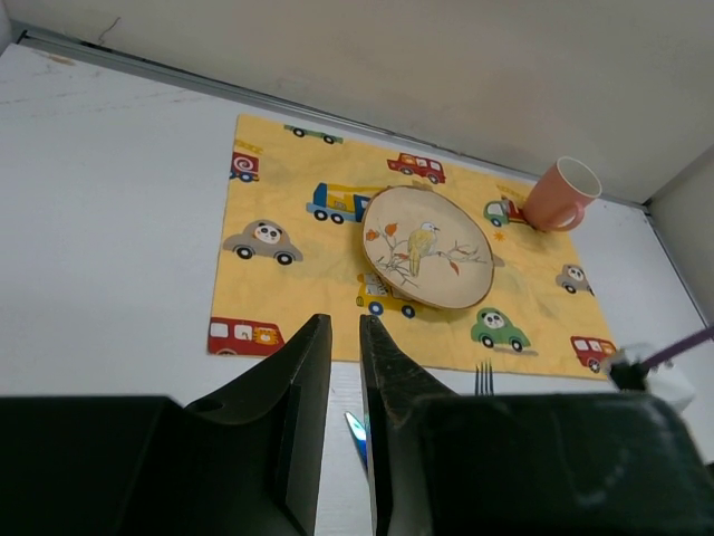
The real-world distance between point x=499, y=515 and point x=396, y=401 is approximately 4.6 cm.
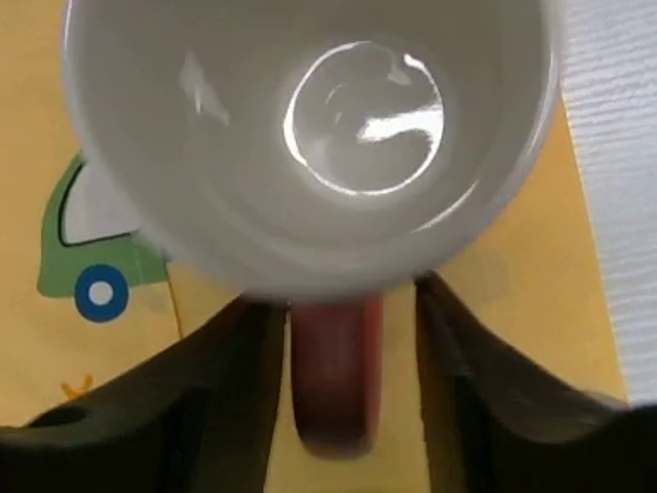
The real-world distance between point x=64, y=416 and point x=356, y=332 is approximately 6.3 cm.
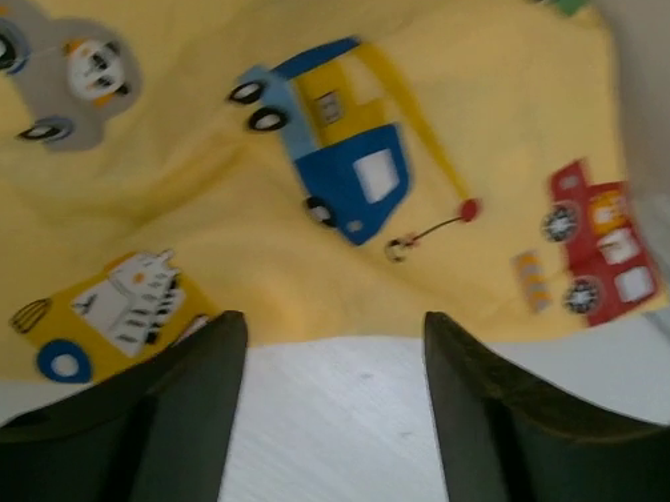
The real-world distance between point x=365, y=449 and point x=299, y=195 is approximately 13.3 cm.
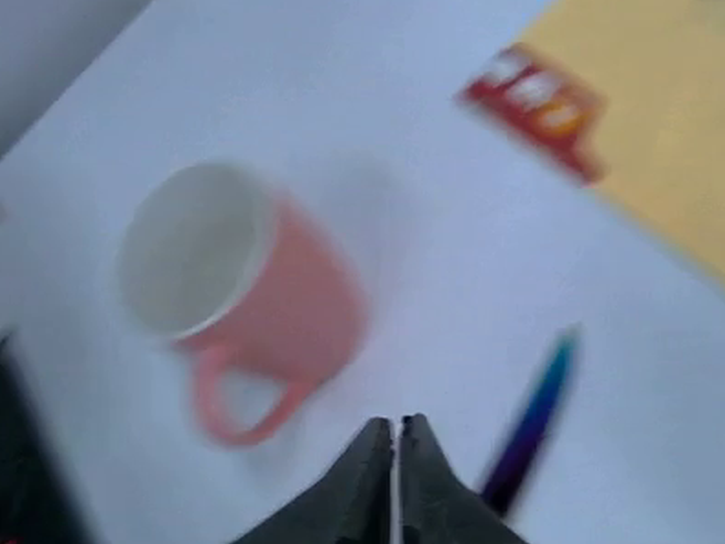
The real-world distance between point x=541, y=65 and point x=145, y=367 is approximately 27.4 cm.
